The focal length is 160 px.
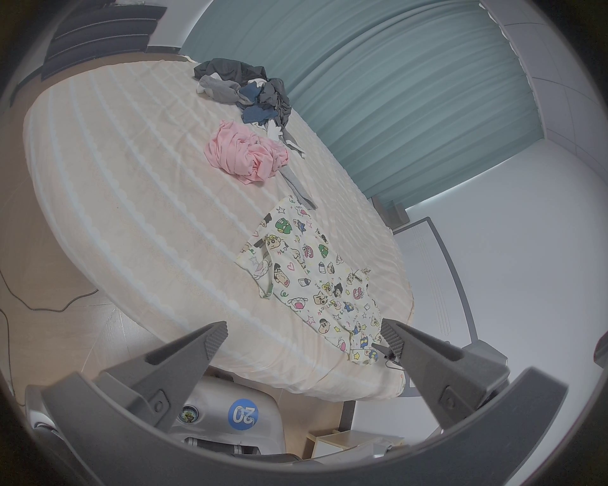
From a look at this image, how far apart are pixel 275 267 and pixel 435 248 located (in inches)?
57.48

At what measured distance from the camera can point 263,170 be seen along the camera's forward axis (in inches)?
16.24

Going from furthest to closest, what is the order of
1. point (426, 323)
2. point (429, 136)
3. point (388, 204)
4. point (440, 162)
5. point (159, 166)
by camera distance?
point (388, 204), point (440, 162), point (429, 136), point (426, 323), point (159, 166)

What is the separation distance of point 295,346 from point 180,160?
1.646 feet

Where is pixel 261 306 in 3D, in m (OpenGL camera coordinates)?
(-0.088, -0.130, -0.319)

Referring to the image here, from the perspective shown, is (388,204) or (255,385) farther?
(388,204)

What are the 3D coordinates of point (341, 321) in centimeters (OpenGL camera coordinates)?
(11.1, -23.3, -45.0)

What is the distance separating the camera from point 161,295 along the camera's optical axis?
0.661 ft

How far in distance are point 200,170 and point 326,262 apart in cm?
45.5

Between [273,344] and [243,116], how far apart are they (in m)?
0.760

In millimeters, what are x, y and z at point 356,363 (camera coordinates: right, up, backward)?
(175, -396, -452)

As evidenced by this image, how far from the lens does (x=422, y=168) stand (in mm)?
1378

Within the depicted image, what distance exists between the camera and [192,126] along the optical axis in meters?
0.343

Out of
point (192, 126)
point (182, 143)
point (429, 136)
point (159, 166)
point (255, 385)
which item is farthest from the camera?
point (429, 136)

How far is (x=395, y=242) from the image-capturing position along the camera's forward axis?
123.1cm

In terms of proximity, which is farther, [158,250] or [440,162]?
[440,162]

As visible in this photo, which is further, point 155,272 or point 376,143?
point 376,143

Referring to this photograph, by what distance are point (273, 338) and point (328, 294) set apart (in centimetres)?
21.2

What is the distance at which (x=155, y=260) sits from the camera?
209 millimetres

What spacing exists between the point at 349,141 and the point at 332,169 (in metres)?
0.634

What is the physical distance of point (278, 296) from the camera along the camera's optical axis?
0.351 m

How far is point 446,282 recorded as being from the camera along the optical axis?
36.32 inches

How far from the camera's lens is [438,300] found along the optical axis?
2.917 ft
